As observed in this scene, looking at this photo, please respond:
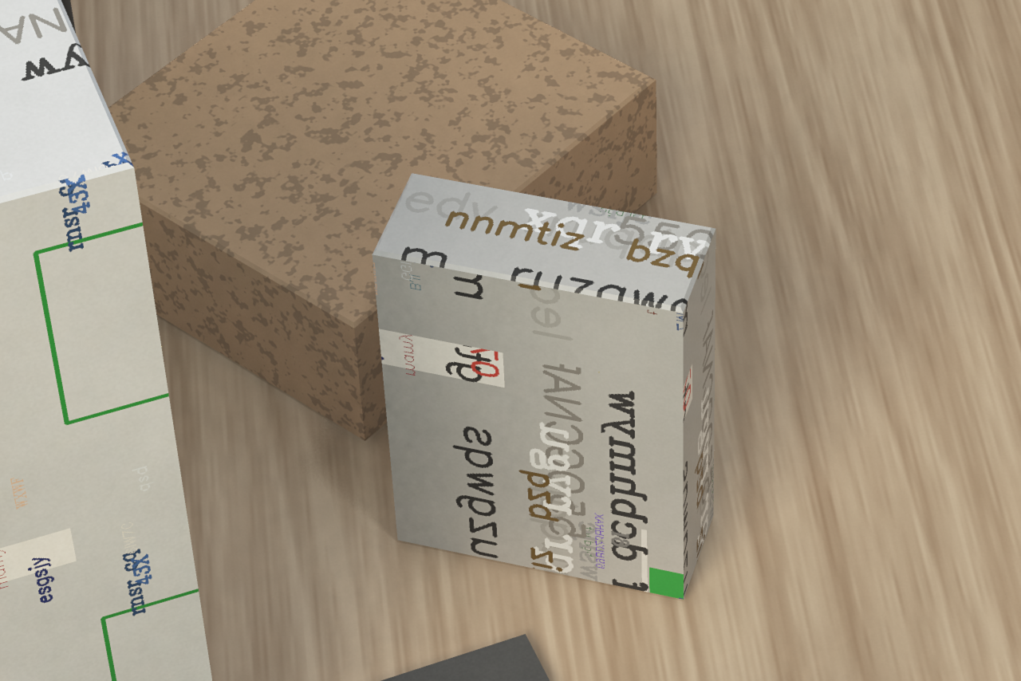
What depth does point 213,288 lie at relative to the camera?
0.824 m

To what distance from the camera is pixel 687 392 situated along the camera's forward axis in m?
0.736

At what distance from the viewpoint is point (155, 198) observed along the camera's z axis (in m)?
0.824

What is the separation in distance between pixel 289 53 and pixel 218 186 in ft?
0.167

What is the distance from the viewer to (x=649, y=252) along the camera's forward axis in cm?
72.7

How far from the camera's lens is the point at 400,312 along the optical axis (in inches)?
29.16

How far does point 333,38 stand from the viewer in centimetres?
86.4

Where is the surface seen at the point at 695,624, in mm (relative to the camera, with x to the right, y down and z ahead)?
(42, 64, 775)

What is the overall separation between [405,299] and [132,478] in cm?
12.5

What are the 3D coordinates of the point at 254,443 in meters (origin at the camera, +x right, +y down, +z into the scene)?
(-0.061, 0.025, 0.819)

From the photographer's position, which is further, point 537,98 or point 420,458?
point 537,98

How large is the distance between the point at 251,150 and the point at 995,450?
0.193m

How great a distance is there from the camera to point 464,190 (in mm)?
743

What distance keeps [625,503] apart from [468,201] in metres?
0.078

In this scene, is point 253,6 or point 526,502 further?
point 253,6

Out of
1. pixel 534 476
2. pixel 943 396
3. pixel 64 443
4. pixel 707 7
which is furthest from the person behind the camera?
pixel 707 7

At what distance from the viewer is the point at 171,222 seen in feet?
2.690
